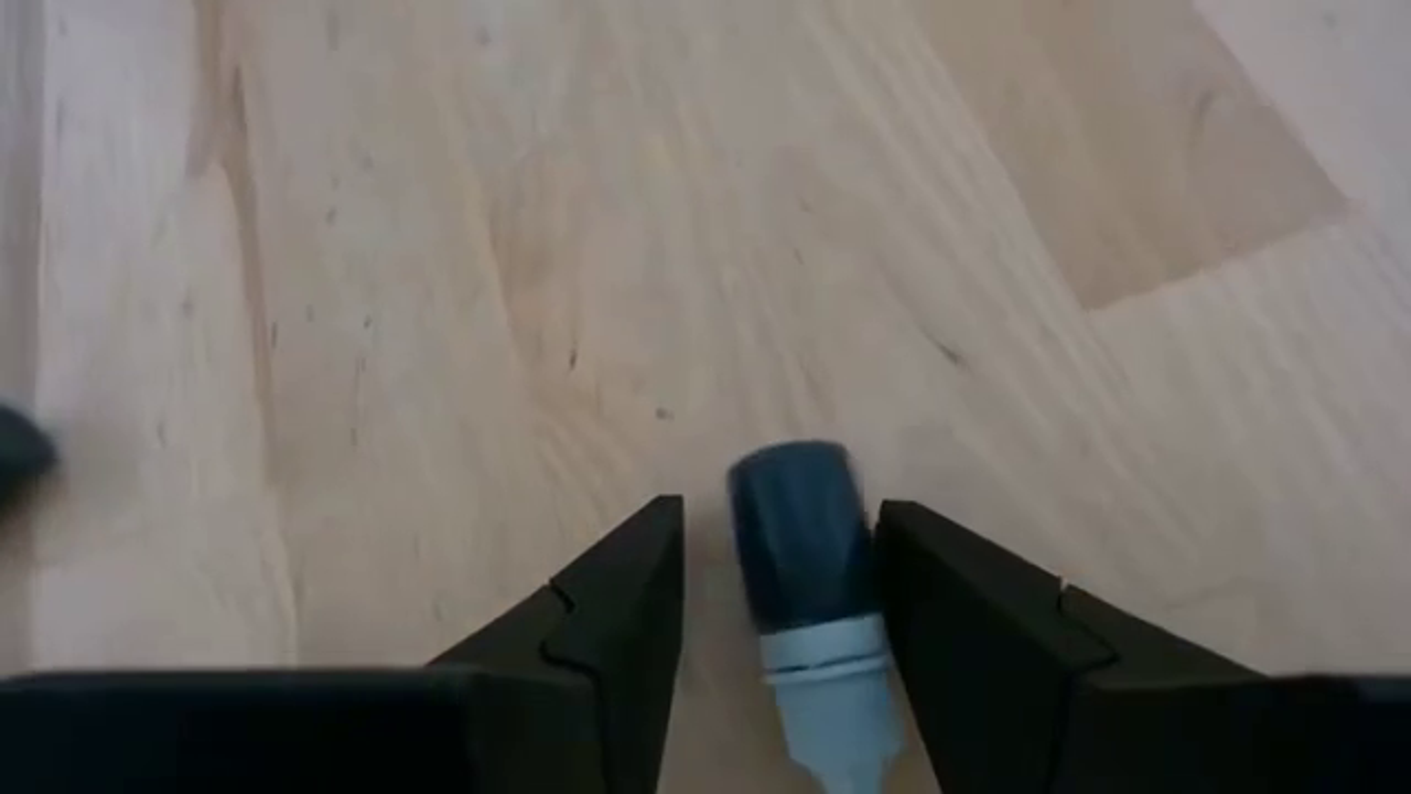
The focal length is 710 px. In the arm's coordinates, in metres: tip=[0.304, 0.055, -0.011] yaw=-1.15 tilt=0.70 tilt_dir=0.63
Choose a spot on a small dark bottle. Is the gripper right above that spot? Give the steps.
Small dark bottle: at (799, 541)
Spot straight below the gripper: (778, 521)
Offset right in the picture: about 0.004 m
Offset up in the picture: about -0.006 m
Picture right, in the arm's axes = (cos(yaw), sin(yaw)) = (cos(-1.15), sin(-1.15)) = (0.408, -0.913)
Picture up, in the arm's axes = (-sin(yaw), cos(yaw)) = (0.913, 0.408)
Move = offset right * picture right + offset up * picture up = 0.004 * (0.408, -0.913) + (-0.006) * (0.913, 0.408) = (-0.004, -0.006) m
New position = tip + move = (0.304, 0.055) + (-0.004, -0.006) = (0.300, 0.049) m
Length of the move = sqrt((-0.004)^2 + (-0.006)^2) = 0.007 m
Lined up (within 0.02 m)? 0.007 < 0.02, so yes
